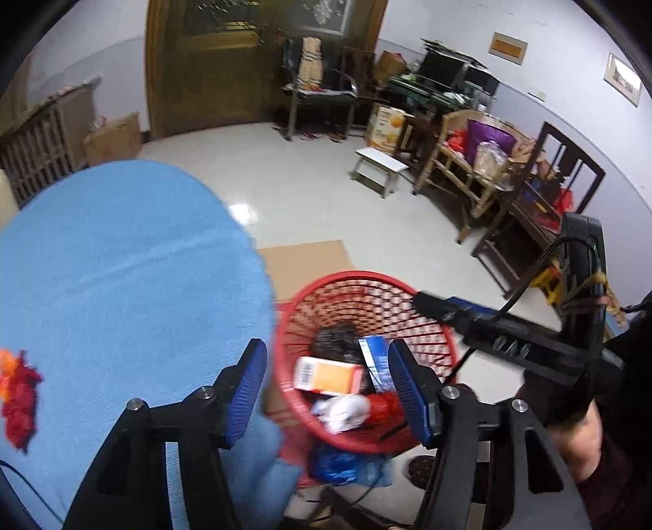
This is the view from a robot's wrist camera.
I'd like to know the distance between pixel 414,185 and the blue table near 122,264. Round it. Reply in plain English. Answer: The distance is about 1.9 m.
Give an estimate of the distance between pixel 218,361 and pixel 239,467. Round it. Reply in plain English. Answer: 0.1 m
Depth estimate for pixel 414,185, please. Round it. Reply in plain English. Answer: Its depth is about 1.7 m.
